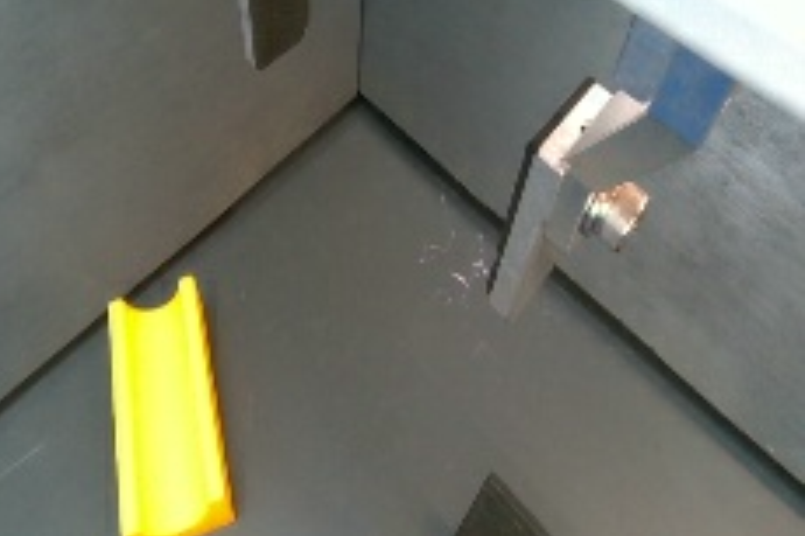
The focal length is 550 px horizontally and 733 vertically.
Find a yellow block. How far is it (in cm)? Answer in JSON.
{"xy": [169, 436], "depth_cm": 27.8}
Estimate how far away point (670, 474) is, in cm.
28.6
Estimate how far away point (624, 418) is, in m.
0.301
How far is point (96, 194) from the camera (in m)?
0.317
